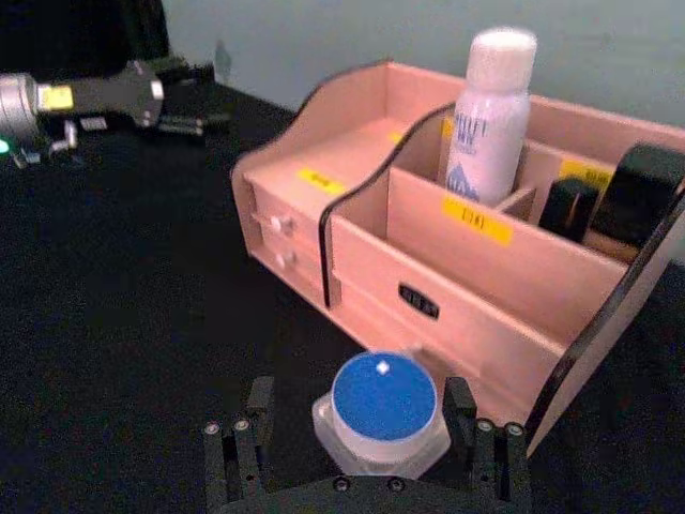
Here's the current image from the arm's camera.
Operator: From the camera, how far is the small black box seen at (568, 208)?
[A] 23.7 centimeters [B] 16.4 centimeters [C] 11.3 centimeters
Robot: [A]
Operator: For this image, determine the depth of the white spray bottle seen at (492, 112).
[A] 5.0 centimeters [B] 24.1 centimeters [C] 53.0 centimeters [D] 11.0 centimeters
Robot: [B]
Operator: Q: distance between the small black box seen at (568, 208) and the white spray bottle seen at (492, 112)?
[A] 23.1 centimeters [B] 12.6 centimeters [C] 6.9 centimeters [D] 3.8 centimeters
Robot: [C]
